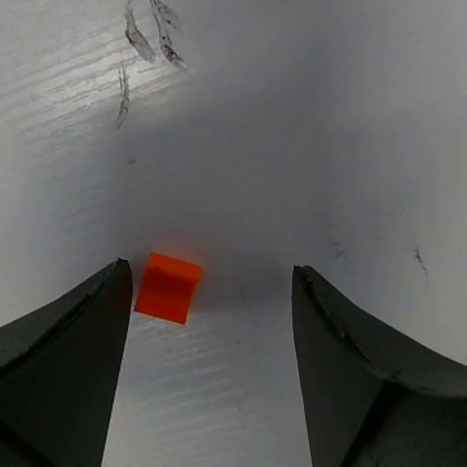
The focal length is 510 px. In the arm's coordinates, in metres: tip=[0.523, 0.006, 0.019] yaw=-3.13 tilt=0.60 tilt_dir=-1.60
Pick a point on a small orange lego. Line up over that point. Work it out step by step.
Small orange lego: at (170, 282)
Where the gripper would land: (210, 268)
Error right in the picture ~ -0.012 m
Error up in the picture ~ -0.003 m
Picture right, in the arm's axes = (cos(yaw), sin(yaw)) = (cos(-3.13), sin(-3.13)) = (-1.000, -0.012)
Picture up, in the arm's axes = (-sin(yaw), cos(yaw)) = (0.012, -1.000)
Move = error right * picture right + error up * picture up = -0.012 * (-1.000, -0.012) + (-0.003) * (0.012, -1.000) = (0.012, 0.003) m
Goal = tip + move = (0.523, 0.006) + (0.012, 0.003) = (0.535, 0.009) m
Length of the move = sqrt(0.012**2 + 0.003**2) = 0.012 m
Lined up already (within 0.02 m)? 0.012 < 0.02, so yes
